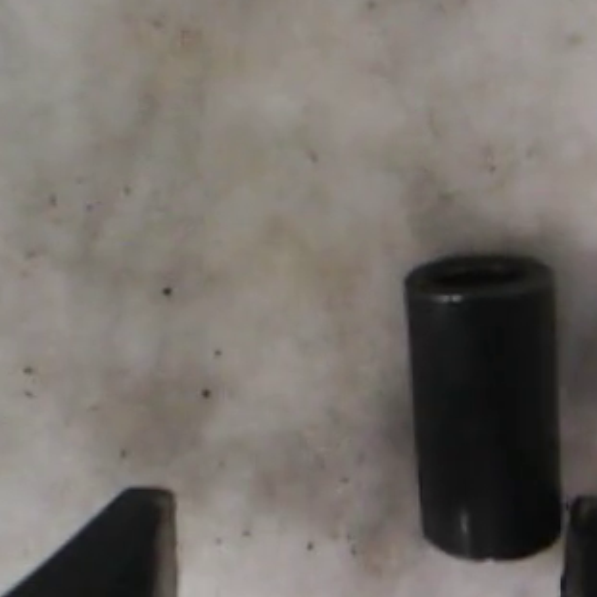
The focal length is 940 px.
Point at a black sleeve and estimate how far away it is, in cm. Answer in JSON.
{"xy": [486, 405], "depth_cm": 11.1}
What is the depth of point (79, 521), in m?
0.134
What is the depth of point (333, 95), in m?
0.115
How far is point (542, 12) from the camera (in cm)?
11.2
